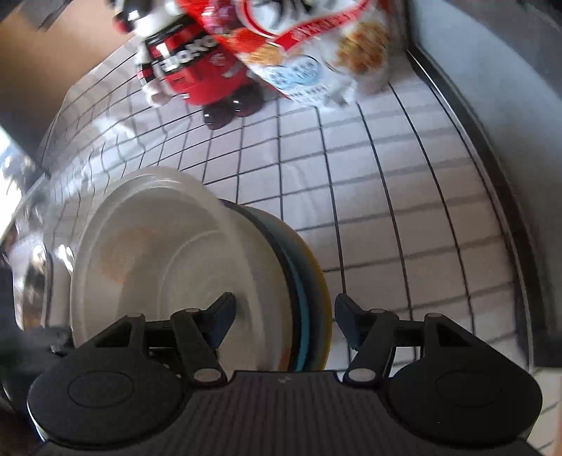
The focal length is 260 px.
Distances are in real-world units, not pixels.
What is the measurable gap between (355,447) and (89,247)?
0.507 ft

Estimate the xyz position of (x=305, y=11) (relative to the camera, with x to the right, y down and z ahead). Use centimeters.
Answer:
(1.9, -21.2, 17.8)

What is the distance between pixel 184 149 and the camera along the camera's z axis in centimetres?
33.8

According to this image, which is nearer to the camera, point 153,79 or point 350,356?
point 350,356

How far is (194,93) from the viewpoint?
25.7 cm

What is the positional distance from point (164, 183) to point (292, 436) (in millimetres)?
117

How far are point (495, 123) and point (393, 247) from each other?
133 mm

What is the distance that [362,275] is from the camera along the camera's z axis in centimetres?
19.2

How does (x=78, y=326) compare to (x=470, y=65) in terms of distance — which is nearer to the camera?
(x=78, y=326)

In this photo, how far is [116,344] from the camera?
65mm

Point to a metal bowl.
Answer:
[32,267]

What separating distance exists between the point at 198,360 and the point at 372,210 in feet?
0.608

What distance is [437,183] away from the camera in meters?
0.198

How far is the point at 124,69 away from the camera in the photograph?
0.313 meters

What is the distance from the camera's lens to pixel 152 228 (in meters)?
0.140

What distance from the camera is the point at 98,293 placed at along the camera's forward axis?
0.408 ft

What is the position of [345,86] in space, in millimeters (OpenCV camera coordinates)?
(63, -158, 239)

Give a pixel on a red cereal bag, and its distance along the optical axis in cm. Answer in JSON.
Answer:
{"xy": [309, 53], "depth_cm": 20.7}

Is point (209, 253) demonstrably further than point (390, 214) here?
No
